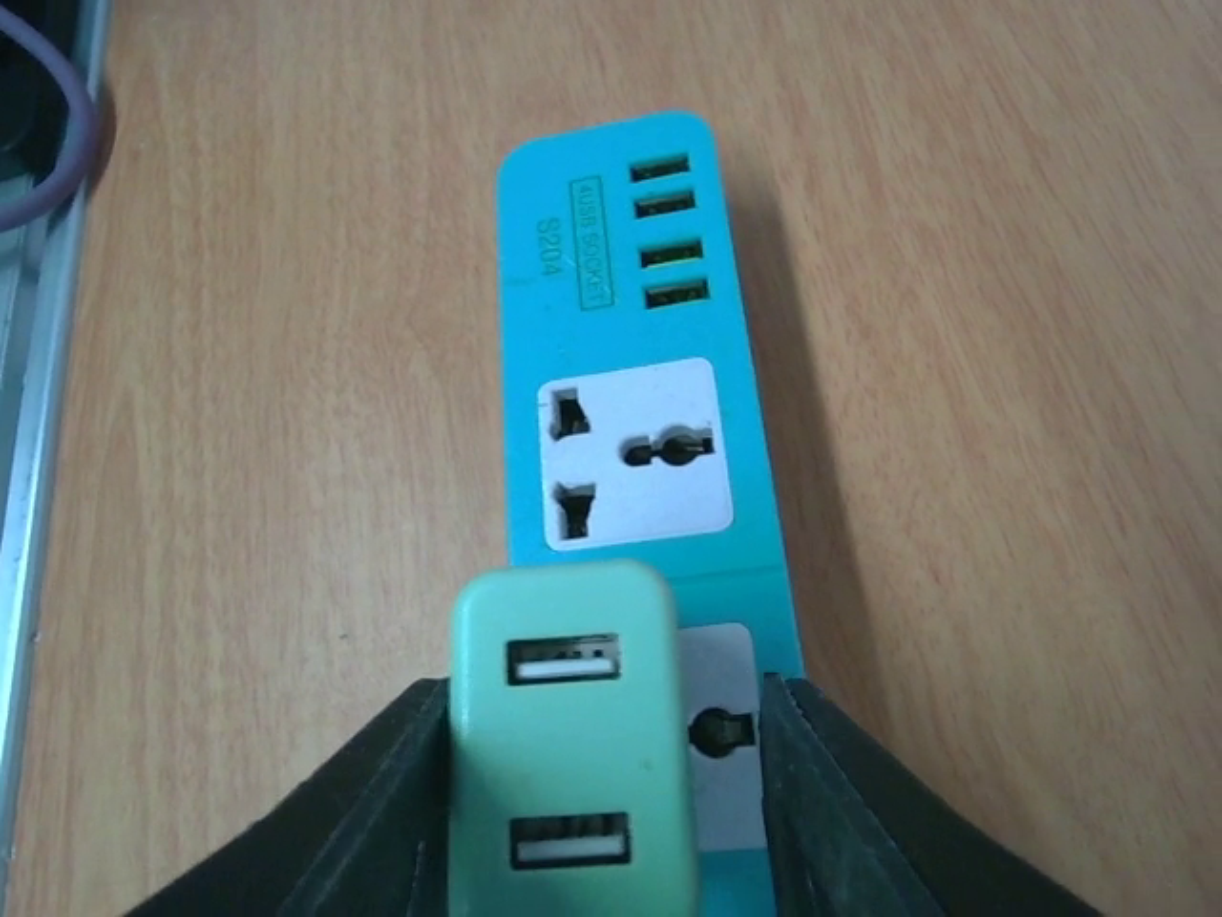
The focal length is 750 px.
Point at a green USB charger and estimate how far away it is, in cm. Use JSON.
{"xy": [569, 788], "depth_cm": 7.7}
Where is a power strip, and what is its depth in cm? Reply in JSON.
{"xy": [634, 425], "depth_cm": 13.9}
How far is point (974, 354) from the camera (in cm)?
16.2
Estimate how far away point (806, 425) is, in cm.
16.4
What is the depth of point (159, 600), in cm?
18.1
